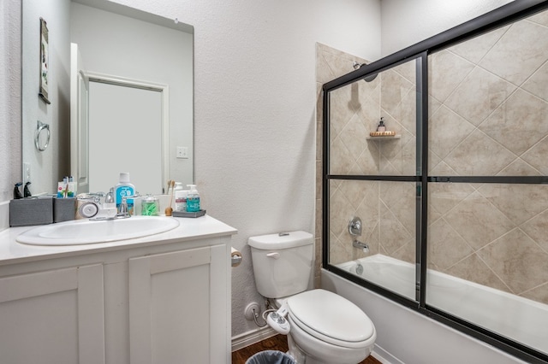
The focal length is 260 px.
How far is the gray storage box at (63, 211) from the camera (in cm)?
105.0
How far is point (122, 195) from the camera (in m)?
1.227
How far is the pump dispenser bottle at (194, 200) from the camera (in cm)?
126.3
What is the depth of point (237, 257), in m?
1.085
